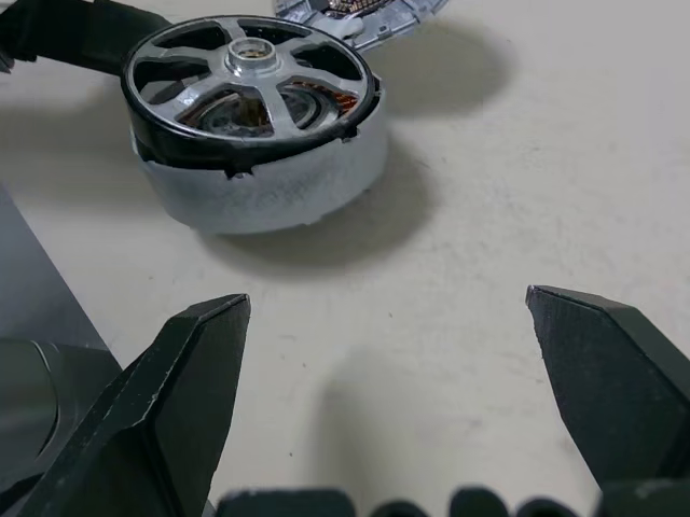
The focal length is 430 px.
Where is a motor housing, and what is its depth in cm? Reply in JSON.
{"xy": [264, 187], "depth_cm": 12.8}
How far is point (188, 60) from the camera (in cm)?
15.4
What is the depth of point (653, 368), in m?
0.063
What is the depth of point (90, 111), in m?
0.195
